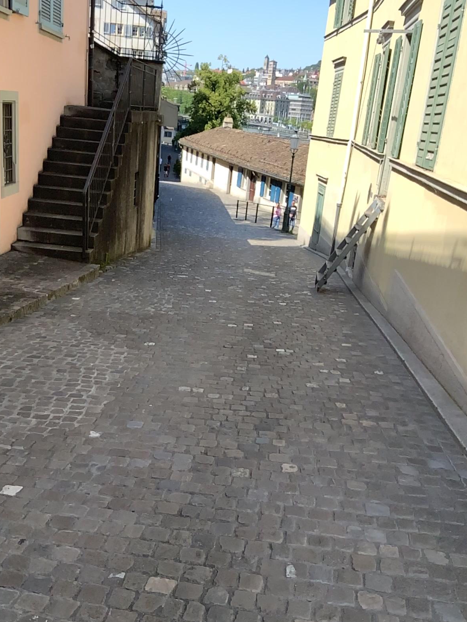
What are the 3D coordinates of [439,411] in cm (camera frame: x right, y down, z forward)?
(134, 66, 415)

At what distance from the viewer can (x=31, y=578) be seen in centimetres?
225

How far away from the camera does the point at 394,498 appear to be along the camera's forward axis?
297cm

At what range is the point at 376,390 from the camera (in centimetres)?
455

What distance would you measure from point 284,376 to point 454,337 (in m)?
1.23

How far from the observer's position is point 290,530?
265 cm

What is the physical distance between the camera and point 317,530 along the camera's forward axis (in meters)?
2.66

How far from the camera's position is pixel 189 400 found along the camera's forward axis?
4112 mm

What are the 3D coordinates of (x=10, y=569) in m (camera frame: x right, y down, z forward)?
(-0.81, 0.93, 2.29)

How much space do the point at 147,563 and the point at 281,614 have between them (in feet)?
1.76

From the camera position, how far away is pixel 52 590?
7.21 ft

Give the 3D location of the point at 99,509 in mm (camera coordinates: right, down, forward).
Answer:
(-570, 850, 2710)

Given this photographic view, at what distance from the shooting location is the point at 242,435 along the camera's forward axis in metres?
3.58

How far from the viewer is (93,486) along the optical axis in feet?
9.54

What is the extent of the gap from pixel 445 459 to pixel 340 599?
1.41 meters

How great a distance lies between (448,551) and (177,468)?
1.29 metres
